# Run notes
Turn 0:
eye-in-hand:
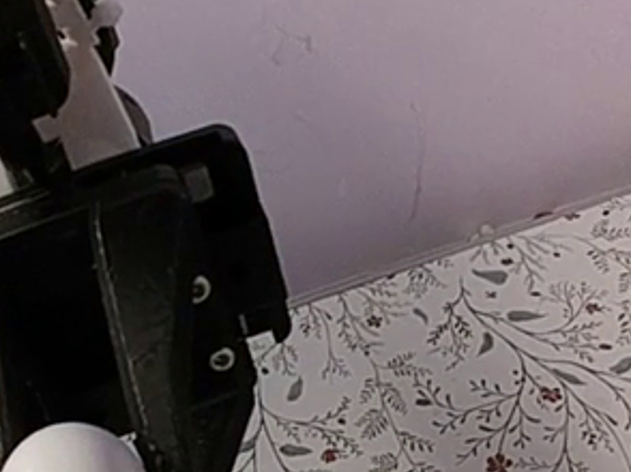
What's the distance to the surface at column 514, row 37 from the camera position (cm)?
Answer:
66.4
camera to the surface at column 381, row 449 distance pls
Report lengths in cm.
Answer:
48.5
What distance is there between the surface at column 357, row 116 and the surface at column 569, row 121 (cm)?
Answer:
24.0
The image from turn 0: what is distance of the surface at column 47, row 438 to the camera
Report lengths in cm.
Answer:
10.6
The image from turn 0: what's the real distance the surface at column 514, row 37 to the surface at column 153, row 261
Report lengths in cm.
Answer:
59.8
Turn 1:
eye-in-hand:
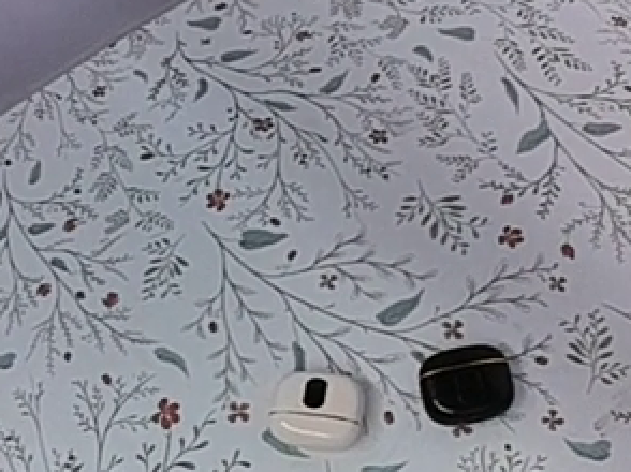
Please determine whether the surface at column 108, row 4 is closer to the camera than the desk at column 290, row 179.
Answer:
No
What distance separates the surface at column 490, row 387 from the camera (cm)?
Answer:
39.8
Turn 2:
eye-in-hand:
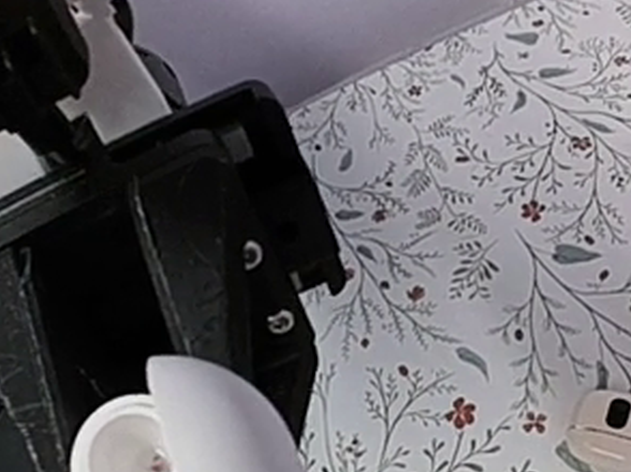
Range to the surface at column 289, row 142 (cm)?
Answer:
17.4
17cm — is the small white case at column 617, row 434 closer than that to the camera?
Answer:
No
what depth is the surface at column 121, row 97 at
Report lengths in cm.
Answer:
16.8
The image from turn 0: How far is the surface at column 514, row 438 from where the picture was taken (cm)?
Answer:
47.3
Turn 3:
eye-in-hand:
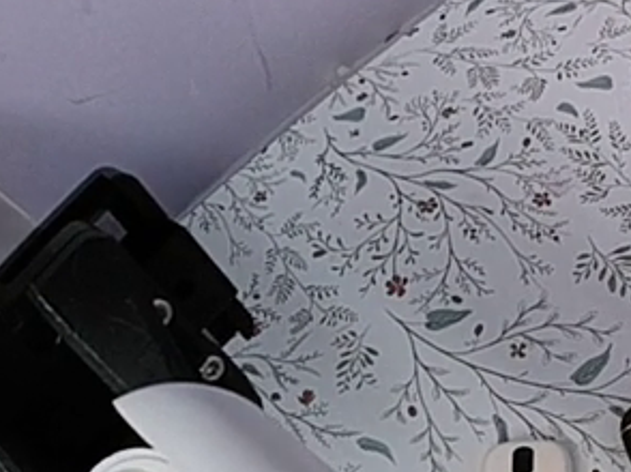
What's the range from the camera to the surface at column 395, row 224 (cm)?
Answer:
57.4
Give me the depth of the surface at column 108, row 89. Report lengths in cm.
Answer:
66.7
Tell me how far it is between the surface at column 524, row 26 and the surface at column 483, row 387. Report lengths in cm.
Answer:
37.9
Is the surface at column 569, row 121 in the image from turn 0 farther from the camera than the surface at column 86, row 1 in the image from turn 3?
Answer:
Yes
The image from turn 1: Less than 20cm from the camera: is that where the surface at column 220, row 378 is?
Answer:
No
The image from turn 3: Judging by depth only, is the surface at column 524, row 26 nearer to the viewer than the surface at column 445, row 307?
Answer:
No
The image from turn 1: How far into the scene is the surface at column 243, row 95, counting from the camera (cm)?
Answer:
58.6
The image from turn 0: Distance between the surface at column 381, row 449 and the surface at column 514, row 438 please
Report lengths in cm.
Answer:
9.2
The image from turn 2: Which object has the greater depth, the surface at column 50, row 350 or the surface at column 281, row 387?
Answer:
surface at column 281, row 387
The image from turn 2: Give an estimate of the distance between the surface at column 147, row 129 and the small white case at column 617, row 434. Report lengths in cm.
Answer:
31.0
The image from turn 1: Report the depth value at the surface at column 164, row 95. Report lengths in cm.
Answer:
60.1
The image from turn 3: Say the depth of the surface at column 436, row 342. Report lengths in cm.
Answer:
49.1
